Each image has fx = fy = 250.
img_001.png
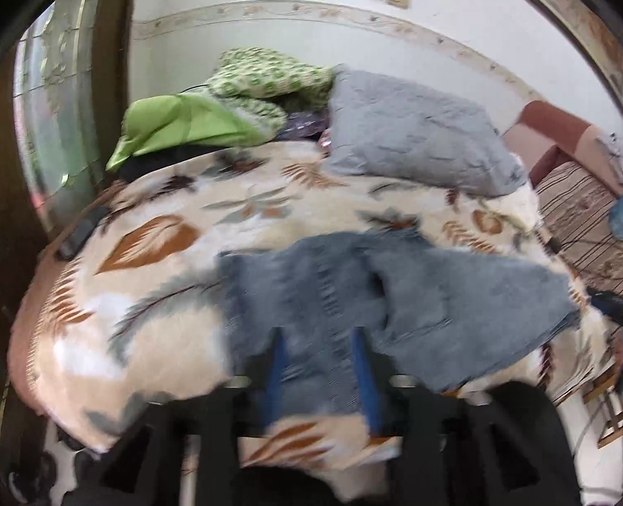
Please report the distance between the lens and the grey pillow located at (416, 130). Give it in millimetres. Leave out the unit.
587
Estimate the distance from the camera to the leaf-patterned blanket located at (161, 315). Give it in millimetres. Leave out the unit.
233
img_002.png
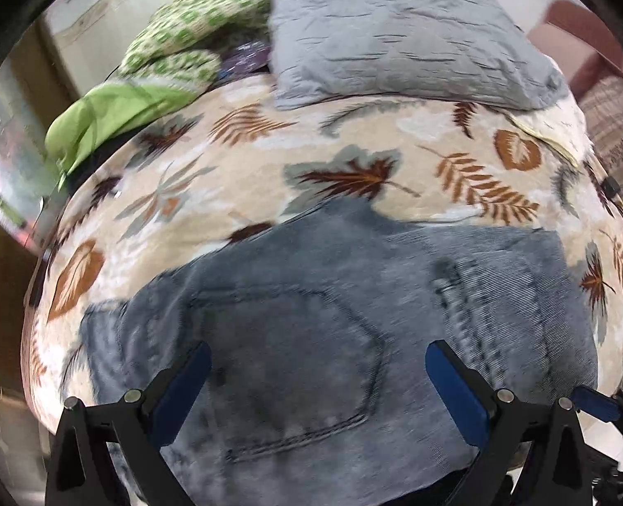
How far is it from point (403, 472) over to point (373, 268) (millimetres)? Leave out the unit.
157
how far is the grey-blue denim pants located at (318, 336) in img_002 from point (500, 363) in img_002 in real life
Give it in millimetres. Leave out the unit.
148
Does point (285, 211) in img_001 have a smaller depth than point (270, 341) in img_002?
nope
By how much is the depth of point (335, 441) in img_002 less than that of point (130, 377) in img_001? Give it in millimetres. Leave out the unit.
51
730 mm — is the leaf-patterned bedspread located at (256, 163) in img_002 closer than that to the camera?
yep
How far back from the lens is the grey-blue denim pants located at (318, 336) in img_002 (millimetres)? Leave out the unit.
162
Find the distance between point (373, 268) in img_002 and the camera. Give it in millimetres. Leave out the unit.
197
